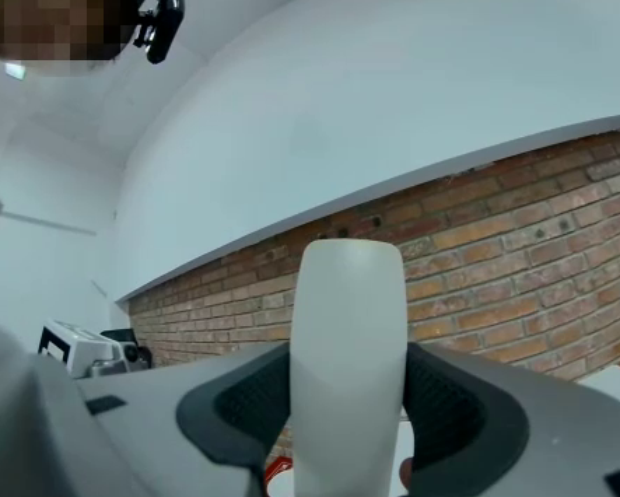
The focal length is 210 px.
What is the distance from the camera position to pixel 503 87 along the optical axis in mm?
322

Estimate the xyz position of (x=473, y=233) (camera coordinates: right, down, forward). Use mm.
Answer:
(441, -41, 464)

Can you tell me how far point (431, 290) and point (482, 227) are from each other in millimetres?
228

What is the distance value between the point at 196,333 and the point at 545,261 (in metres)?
1.514

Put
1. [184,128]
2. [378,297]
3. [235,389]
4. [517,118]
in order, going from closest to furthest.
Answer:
[235,389] < [378,297] < [517,118] < [184,128]

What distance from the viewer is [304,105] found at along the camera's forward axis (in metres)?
0.671

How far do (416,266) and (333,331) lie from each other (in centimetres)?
54.6

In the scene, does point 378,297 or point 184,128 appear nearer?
point 378,297

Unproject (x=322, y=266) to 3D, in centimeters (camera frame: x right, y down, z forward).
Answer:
(0.6, 0.8, 9.6)

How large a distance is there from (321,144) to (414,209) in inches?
13.57

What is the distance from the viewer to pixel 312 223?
753 millimetres

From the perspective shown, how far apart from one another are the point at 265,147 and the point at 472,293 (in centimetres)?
82.6

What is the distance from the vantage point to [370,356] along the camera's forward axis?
0.252 feet

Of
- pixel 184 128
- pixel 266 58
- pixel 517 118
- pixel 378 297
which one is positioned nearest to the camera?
pixel 378 297

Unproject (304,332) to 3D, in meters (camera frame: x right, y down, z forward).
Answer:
(-0.003, 0.036, 0.088)

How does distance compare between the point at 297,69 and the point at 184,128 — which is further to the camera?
the point at 184,128

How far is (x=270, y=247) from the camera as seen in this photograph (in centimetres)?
85.0

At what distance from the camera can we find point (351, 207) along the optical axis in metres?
0.676

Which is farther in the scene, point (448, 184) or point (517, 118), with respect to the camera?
point (448, 184)

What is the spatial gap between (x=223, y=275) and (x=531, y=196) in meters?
1.219

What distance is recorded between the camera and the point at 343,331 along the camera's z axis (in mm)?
81

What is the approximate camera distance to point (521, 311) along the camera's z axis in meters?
0.368

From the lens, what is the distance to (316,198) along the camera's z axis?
58.7 centimetres
